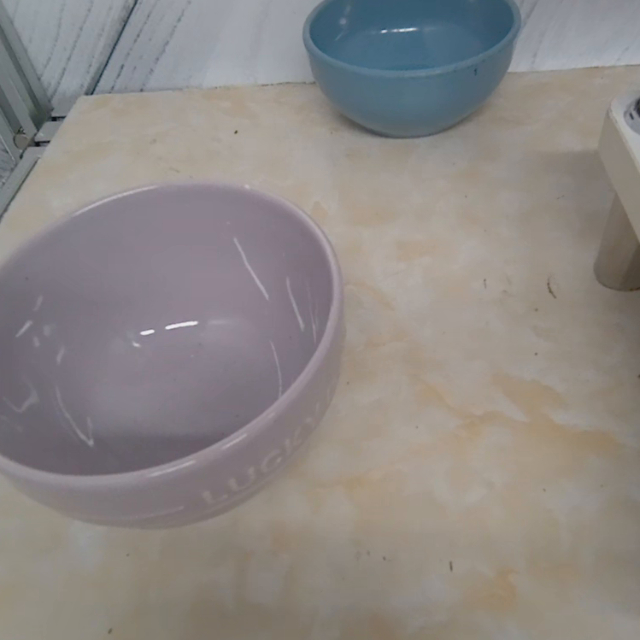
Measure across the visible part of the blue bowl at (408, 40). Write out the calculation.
Actual span ≈ 11.4 cm
Opposite edges: (316, 80), (520, 24)
Span in the image = sqrt((520 - 316)^2 + (80 - 24)^2) = 212 px
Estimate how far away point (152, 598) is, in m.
0.178
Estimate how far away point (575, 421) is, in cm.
20.4
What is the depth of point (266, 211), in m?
0.192
